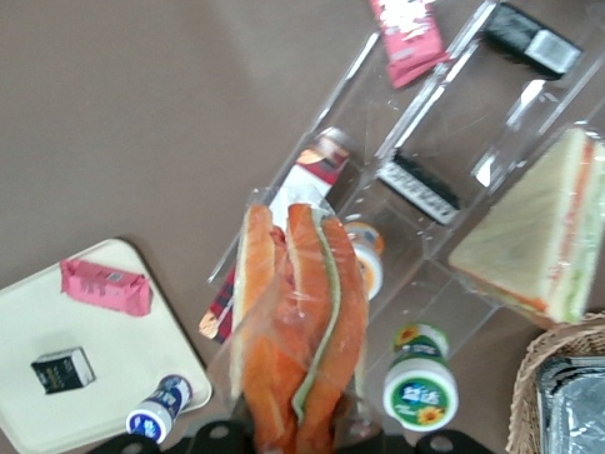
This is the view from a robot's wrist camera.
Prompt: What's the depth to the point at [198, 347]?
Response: 67.1 cm.

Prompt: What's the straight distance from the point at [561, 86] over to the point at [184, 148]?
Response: 42.8 cm.

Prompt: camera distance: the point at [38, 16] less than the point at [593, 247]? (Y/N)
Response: N.

